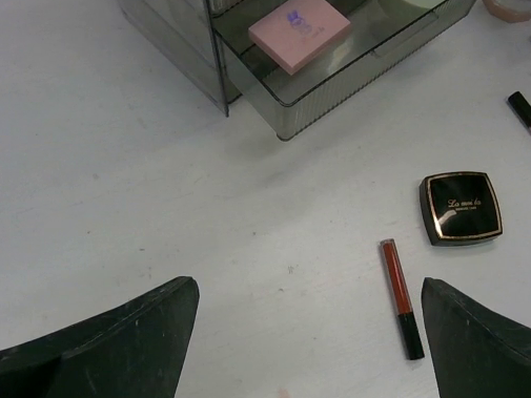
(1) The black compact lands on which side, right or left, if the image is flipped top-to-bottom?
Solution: right
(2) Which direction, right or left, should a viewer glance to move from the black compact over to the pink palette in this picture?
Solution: left
